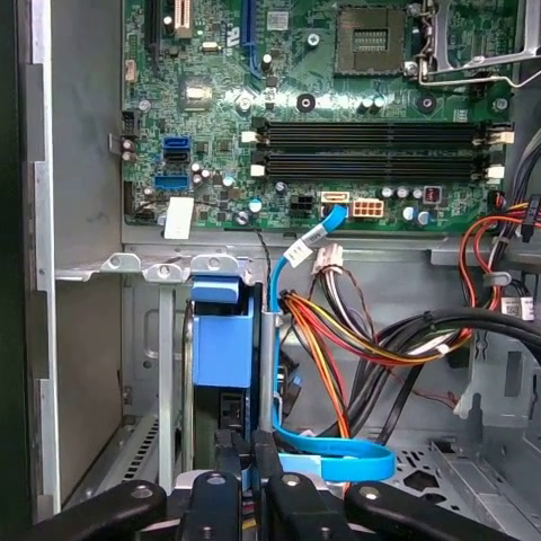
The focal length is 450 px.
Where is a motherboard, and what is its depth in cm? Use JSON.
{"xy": [275, 112], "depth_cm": 28.9}
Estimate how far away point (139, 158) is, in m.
0.299
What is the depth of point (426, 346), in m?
0.253
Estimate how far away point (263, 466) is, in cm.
12.6
